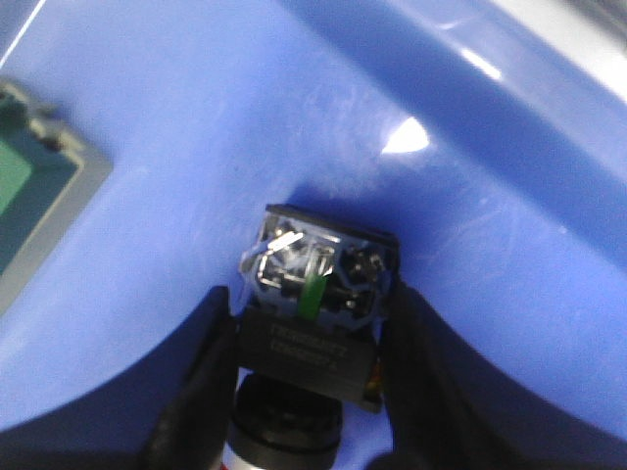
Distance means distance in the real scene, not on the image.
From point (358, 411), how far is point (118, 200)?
9.6cm

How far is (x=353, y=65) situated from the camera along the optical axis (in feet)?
0.443

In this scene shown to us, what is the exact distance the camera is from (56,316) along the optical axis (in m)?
0.155

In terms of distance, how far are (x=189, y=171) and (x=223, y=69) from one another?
0.032m

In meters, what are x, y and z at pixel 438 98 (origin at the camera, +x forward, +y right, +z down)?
(0.123, 0.032, -0.029)

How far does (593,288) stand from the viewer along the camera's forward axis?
0.130m

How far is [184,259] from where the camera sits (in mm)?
147

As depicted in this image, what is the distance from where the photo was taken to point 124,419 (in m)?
0.064

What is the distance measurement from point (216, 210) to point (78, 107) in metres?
0.053

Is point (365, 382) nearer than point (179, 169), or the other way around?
point (365, 382)

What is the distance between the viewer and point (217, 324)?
0.103 metres

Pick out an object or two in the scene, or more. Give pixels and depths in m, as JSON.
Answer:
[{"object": "blue tray", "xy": [293, 117], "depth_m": 0.139}]

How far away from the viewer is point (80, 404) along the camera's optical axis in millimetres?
71

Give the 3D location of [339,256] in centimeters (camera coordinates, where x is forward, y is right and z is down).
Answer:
(11.5, 0.6, 1.0)

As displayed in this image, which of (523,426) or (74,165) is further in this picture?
(74,165)

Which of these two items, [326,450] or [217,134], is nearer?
[326,450]

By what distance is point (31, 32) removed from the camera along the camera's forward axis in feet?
0.491

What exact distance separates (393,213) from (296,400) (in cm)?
5.6
